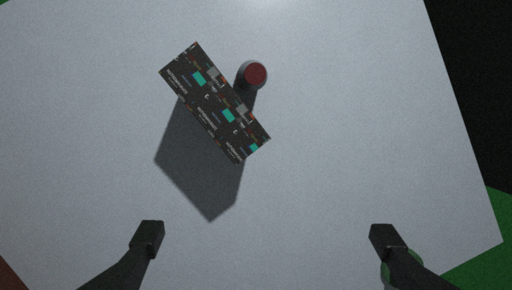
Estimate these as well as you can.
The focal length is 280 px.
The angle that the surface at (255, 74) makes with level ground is 0 deg.
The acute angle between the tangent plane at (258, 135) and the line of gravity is 90 deg.
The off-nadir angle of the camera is 12 deg.
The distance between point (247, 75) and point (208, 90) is 8 cm.
